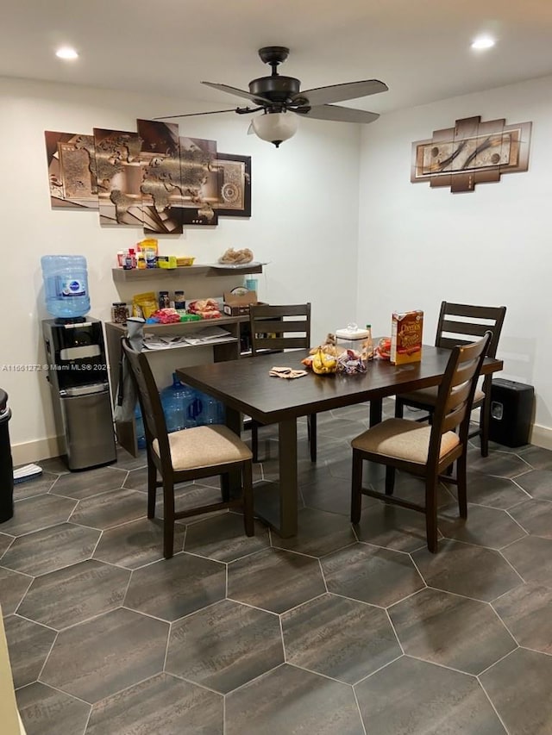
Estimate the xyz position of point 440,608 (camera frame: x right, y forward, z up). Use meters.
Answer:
(0.67, 2.13, -0.98)

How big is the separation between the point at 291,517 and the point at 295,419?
1.90ft

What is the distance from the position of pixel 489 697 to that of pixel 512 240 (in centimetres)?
302

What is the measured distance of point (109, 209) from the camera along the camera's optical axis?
3617mm

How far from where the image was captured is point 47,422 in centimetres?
369

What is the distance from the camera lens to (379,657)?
6.23ft

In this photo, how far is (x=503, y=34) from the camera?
8.64 feet

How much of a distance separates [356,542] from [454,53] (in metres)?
2.71

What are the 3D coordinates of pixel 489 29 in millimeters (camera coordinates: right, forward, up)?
(1046, 2566, 1656)

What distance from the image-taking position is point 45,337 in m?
3.48

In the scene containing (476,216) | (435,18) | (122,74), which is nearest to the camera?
(435,18)

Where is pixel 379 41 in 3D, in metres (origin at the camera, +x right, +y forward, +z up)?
(0.53, 2.70, 1.68)

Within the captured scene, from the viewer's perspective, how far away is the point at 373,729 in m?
1.63

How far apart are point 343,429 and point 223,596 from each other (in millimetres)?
2127

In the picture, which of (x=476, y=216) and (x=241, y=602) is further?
(x=476, y=216)

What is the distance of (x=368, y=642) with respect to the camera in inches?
77.6

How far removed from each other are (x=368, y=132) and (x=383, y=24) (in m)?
2.28

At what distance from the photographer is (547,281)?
3.60 metres

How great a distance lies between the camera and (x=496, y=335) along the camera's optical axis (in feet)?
11.2

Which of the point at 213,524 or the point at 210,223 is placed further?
the point at 210,223

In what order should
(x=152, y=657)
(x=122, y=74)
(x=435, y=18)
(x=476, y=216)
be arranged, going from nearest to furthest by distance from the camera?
(x=152, y=657)
(x=435, y=18)
(x=122, y=74)
(x=476, y=216)

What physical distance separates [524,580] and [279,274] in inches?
119

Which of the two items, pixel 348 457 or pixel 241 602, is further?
pixel 348 457
